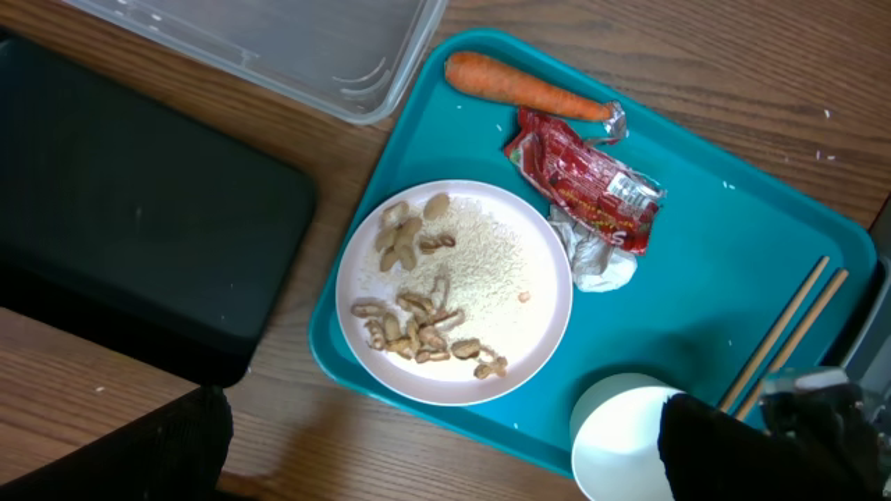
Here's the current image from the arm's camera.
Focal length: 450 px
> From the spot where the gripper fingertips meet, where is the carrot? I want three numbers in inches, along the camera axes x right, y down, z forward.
1.0, -6.2, 8.7
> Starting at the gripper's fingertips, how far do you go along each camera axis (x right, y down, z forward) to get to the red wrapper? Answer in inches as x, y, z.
4.3, -3.4, 9.9
